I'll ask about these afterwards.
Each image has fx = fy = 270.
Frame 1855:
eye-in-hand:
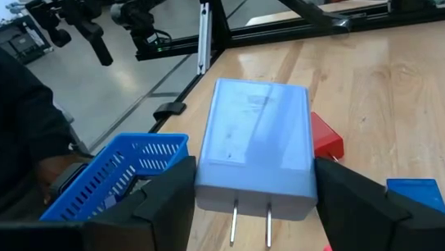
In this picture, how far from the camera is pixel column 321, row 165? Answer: Approx. 9.5 cm.
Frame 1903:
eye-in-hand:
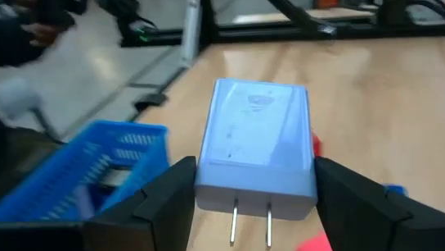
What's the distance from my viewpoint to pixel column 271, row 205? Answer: Approx. 9.6 cm.
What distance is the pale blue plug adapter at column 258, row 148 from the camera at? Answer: Approx. 10.1 cm.
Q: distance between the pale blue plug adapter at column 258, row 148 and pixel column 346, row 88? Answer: Approx. 31.3 cm.
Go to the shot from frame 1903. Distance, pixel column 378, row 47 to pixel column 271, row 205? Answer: Approx. 44.8 cm.
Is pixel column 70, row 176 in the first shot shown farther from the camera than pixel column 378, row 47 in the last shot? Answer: No.
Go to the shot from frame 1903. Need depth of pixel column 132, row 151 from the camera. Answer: Approx. 31.7 cm.
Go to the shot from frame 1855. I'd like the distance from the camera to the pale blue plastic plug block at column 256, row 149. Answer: Approx. 10.0 cm.
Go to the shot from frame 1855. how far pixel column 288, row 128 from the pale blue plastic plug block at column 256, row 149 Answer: Approx. 1.7 cm.
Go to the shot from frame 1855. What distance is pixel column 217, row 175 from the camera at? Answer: Approx. 9.5 cm.
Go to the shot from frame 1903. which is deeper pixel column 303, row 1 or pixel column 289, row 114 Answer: Pixel column 303, row 1.
